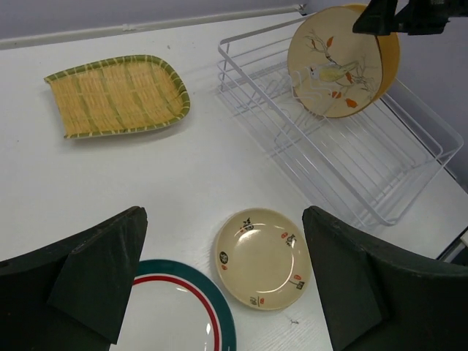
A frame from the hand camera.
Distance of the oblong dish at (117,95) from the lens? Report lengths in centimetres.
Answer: 49.5 cm
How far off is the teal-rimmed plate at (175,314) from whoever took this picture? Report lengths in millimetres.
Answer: 363 mm
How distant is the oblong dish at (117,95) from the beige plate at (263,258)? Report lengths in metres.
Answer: 0.369 m
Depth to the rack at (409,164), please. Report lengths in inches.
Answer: 24.8 in
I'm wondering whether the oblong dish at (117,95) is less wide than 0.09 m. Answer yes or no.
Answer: no
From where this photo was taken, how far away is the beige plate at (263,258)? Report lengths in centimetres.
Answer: 43.3 cm
